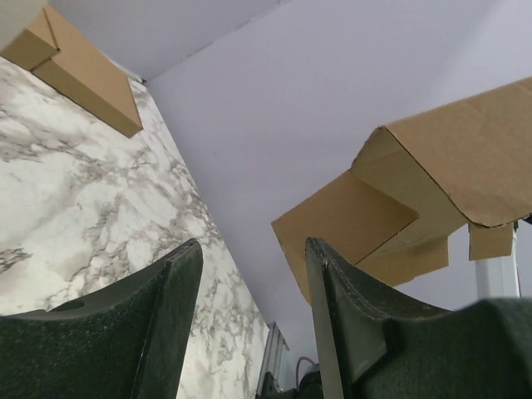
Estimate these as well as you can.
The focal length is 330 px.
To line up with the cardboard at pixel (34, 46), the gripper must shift left.
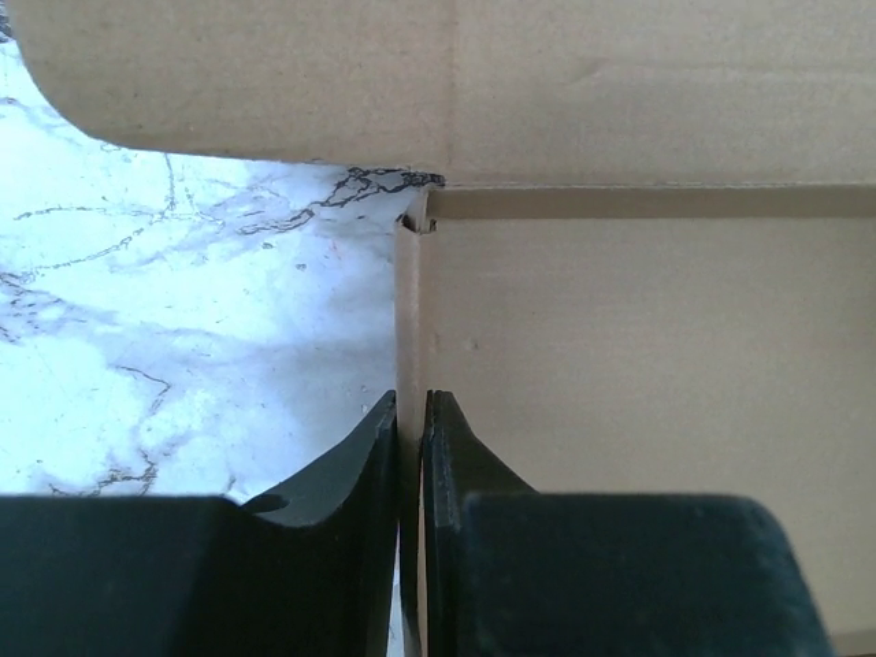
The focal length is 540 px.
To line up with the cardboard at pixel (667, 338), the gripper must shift right.
